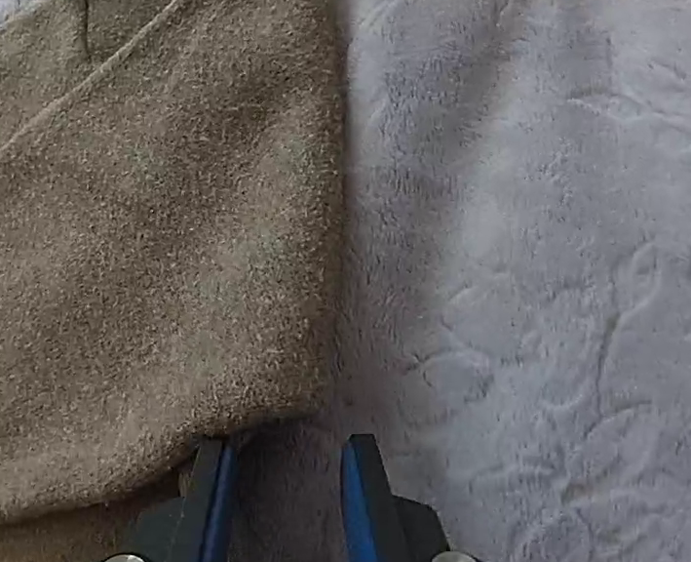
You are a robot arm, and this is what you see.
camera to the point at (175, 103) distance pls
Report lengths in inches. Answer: 6.6 in
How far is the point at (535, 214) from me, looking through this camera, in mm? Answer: 131 mm
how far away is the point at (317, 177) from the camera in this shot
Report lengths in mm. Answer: 146 mm
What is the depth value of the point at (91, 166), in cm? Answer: 17.5 cm
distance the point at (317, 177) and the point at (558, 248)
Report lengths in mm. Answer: 60 mm
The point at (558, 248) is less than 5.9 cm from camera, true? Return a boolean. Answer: False
